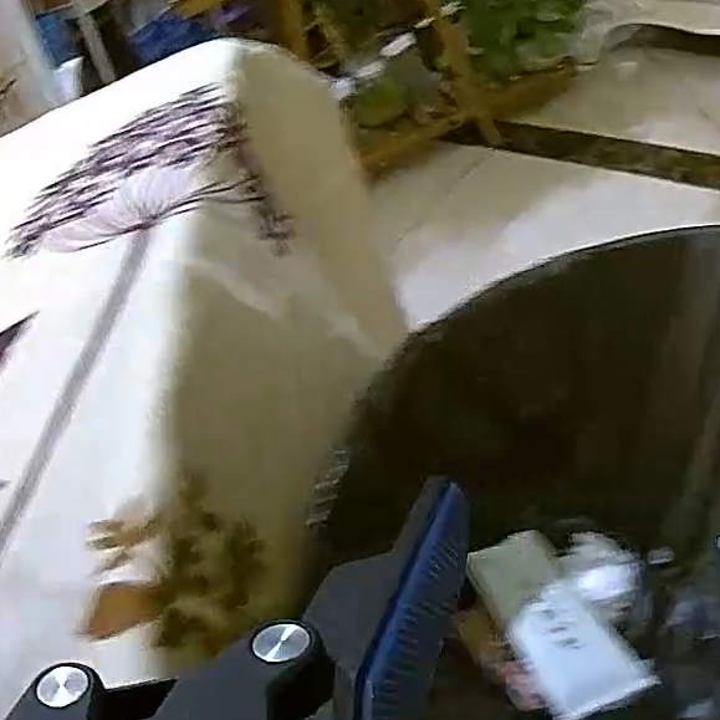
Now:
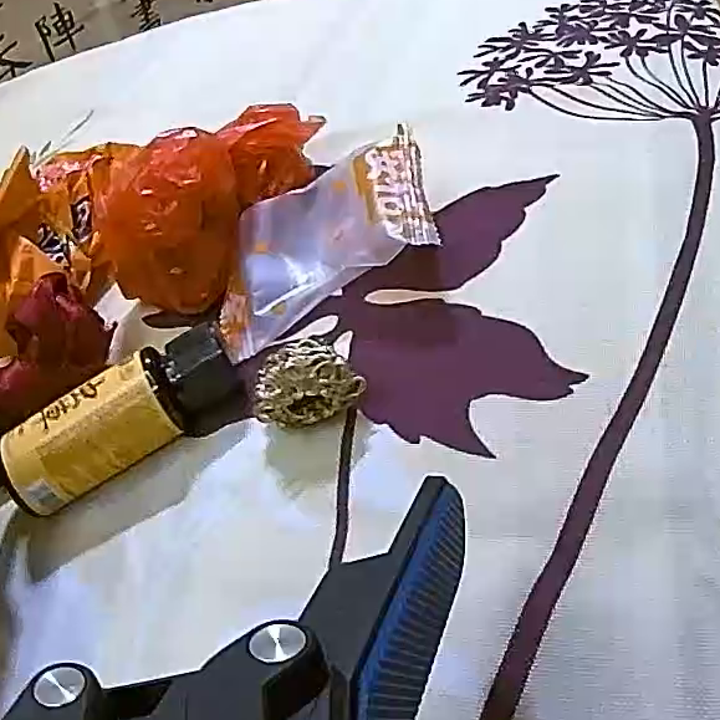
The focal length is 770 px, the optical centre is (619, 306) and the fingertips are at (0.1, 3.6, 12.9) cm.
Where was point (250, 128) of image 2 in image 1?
out of view
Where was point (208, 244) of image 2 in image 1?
out of view
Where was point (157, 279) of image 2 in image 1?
out of view
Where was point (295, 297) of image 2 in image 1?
out of view
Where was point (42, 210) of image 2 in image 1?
out of view
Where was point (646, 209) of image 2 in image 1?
[82, 327]
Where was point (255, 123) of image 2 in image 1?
out of view
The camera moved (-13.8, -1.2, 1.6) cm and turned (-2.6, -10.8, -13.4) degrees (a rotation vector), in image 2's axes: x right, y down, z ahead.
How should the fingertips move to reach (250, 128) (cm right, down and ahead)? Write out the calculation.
Same point in image 1: out of view, so can't triangulate
Estimated depth ≈ 21.3 cm
Right of the camera ≈ -11.4 cm
Down from the camera ≈ -5.5 cm
From the fingertips = (right, down, depth) - fingertips = (-11.4, -5.5, 21.3) - (0.1, 3.6, 12.9) = (-11.5, -9.1, 8.4) cm
Between the fingers? no
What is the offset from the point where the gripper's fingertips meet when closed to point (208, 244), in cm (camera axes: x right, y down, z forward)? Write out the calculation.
Same point in image 1: out of view, so can't triangulate
Estimated depth ≈ 19.4 cm
Right of the camera ≈ -11.6 cm
Down from the camera ≈ -1.8 cm
From the fingertips = (right, down, depth) - fingertips = (-11.6, -1.8, 19.4) - (0.1, 3.6, 12.9) = (-11.7, -5.4, 6.5) cm
Between the fingers? no
